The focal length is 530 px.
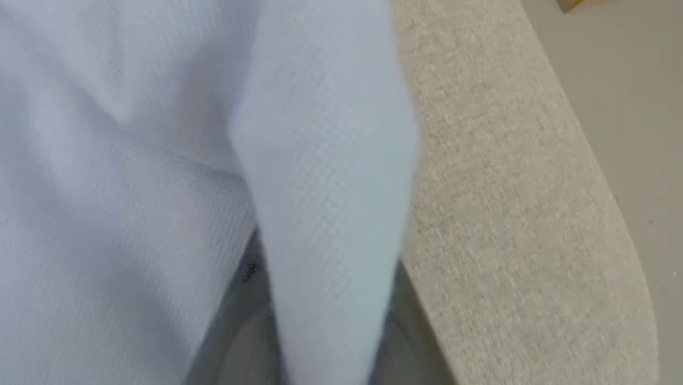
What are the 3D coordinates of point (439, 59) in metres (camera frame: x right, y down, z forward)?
(0.042, -0.058, 0.226)

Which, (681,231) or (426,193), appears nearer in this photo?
(426,193)

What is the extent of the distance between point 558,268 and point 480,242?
0.124 ft

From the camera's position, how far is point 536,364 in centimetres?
21.4

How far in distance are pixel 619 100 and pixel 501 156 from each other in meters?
0.62

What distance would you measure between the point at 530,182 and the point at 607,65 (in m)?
0.63

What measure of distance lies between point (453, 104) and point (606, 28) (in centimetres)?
67.1

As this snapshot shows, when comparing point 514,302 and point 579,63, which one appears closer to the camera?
point 514,302

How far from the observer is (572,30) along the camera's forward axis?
2.443ft

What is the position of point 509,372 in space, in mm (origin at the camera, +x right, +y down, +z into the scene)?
(63, 67, 209)

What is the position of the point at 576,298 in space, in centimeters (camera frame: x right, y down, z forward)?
(9.7, 4.3, 22.6)

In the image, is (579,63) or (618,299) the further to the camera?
(579,63)

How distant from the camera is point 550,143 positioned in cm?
23.7

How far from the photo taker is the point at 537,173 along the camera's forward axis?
0.23 meters

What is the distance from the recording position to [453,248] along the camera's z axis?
0.690ft

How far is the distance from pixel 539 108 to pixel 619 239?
0.222 feet

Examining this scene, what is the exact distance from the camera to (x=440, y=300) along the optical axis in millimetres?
203

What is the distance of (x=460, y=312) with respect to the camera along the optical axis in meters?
0.21

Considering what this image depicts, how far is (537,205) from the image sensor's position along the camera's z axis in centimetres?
22.8

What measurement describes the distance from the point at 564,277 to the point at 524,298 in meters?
0.02

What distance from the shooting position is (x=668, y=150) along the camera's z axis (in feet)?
2.46
